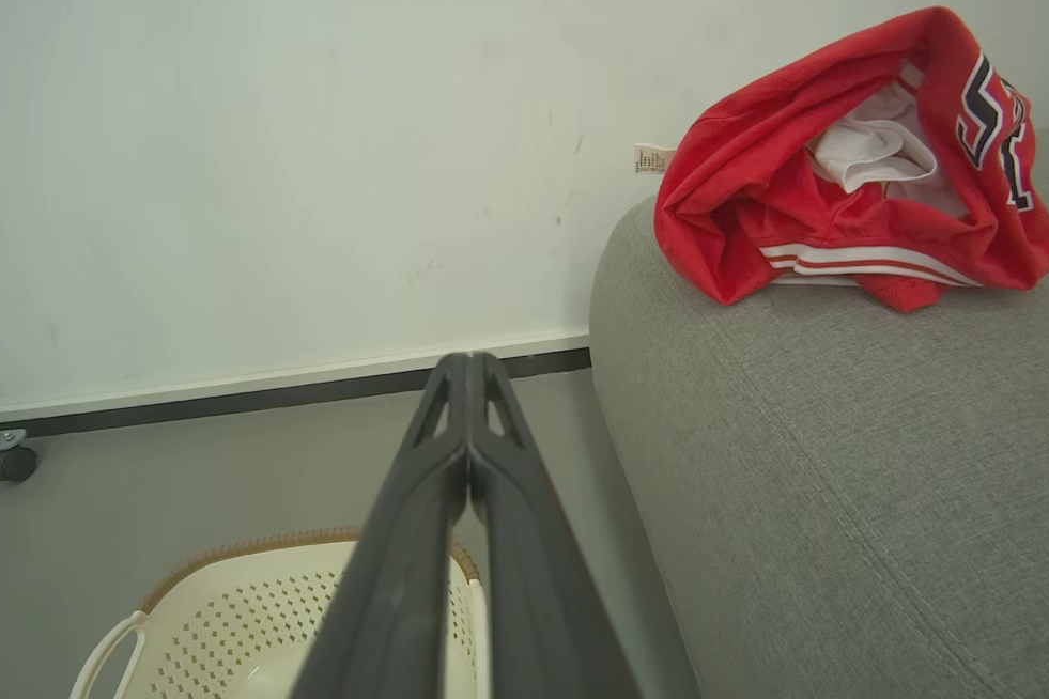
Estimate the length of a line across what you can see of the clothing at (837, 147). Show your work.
Physical size ≈ 13.7 cm
Endpoints: (817, 52), (868, 291)
Size in pixels = sqrt((868 - 817)^2 + (291 - 52)^2) = 244 px
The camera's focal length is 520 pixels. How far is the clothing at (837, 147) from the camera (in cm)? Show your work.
Depth = focal length * physical size / size in pixels = 520 * 13.7 / 244 = 29.2 cm
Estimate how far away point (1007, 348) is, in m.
0.254
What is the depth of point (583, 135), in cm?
62.6
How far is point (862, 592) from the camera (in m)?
0.221
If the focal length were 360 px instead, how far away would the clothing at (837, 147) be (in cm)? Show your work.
Depth = focal length * physical size / size in pixels = 360 * 13.7 / 244 = 20.2 cm
